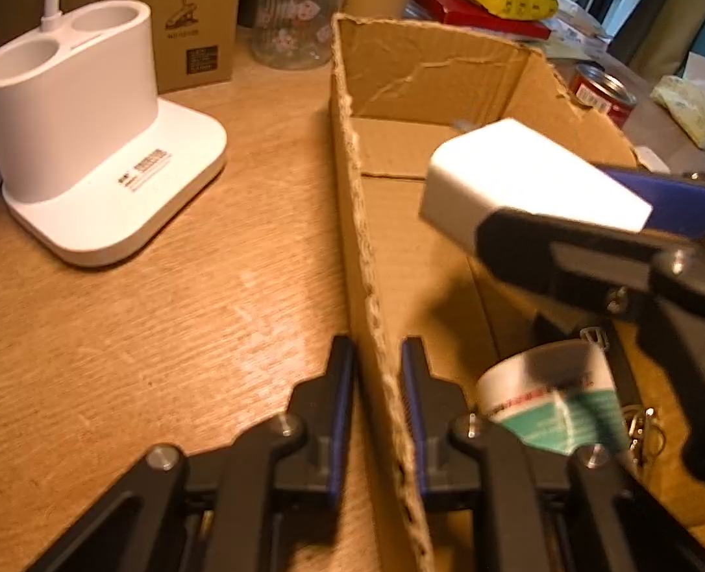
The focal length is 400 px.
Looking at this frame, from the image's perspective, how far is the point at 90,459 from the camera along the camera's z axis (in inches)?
3.92

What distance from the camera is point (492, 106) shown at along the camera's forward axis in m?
0.22

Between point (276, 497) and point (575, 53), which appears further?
point (575, 53)

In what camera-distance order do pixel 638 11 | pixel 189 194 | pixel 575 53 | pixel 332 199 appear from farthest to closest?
pixel 638 11
pixel 575 53
pixel 332 199
pixel 189 194

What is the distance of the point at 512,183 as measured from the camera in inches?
3.69

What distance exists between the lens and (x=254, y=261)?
15.6 centimetres

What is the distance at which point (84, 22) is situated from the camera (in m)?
0.13

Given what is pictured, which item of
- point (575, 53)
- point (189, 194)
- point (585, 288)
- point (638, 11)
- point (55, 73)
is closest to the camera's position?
point (585, 288)

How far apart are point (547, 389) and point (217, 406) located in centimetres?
9.9

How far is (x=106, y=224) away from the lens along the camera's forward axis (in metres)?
0.14

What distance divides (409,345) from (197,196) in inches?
4.72

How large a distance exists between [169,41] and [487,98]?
20.1cm

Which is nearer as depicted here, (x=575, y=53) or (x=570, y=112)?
(x=570, y=112)

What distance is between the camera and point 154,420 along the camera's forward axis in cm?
11.3

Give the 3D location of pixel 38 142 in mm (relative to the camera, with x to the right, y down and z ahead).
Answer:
(-128, -53, 115)

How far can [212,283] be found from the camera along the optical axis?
14.6 cm

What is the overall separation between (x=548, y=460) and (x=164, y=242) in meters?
0.15

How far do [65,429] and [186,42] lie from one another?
0.22 meters

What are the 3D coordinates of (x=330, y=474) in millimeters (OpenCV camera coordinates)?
(-5, 37, 72)

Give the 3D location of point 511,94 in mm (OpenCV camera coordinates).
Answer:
(99, -118, 213)

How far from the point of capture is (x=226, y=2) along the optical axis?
0.613ft

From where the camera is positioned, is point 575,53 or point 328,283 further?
point 575,53

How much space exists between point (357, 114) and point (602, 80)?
0.19m
